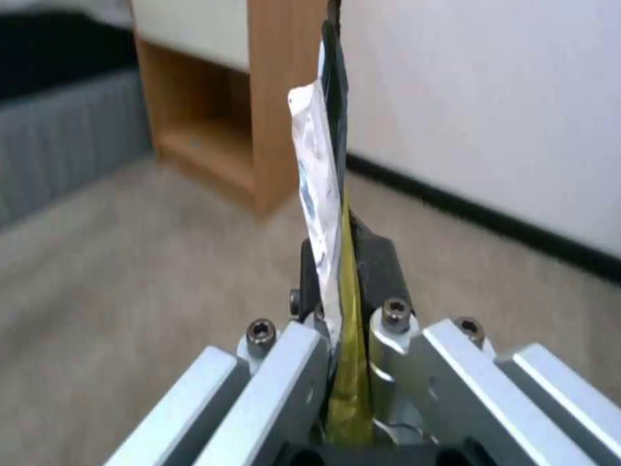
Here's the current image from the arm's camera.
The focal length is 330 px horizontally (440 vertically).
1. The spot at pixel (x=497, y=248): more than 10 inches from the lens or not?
Yes
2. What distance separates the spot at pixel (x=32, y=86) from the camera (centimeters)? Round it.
Approx. 72 centimeters
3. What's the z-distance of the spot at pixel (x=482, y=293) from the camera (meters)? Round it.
Approx. 0.62 meters
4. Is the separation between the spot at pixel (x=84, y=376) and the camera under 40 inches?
Yes
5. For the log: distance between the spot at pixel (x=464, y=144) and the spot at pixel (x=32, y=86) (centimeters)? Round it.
Approx. 100 centimeters
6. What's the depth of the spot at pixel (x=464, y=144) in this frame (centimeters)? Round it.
Approx. 80 centimeters
